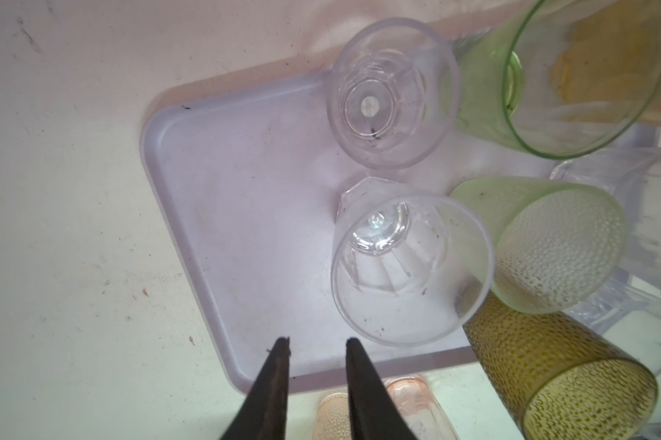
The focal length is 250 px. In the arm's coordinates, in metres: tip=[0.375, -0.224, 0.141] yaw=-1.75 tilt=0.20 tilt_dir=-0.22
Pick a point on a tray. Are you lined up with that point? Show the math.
Tray: pixel (249, 167)
Where the gripper would land: (312, 235)
Error right in the picture ≈ -0.050 m
Error up in the picture ≈ 0.055 m
Picture right, in the arm's axes = (cos(yaw), sin(yaw)) = (cos(-1.75), sin(-1.75)) = (-0.178, -0.984)
Picture up, in the arm's axes = (-sin(yaw), cos(yaw)) = (0.984, -0.178)
Move = error right × picture right + error up × picture up = -0.050 × (-0.178, -0.984) + 0.055 × (0.984, -0.178) = (0.063, 0.039) m
New position = tip + move = (0.375, -0.224) + (0.063, 0.039) = (0.438, -0.185) m
Length of the move = √(0.063² + 0.039²) = 0.074 m
Lined up (within 0.02 m)? 0.074 ≥ 0.02, so no
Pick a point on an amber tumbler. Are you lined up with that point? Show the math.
Amber tumbler: pixel (575, 391)
Where the gripper would land: (312, 235)
Error right in the picture ≈ 0.141 m
Error up in the picture ≈ -0.048 m
Picture right, in the arm's axes = (cos(yaw), sin(yaw)) = (cos(-1.75), sin(-1.75)) = (-0.178, -0.984)
Picture up, in the arm's axes = (-sin(yaw), cos(yaw)) = (0.984, -0.178)
Move = error right × picture right + error up × picture up = 0.141 × (-0.178, -0.984) + (-0.048) × (0.984, -0.178) = (-0.072, -0.130) m
New position = tip + move = (0.375, -0.224) + (-0.072, -0.130) = (0.303, -0.354) m
Length of the move = √((-0.072)² + (-0.130)²) = 0.149 m
Lined up (within 0.02 m)? 0.149 ≥ 0.02, so no
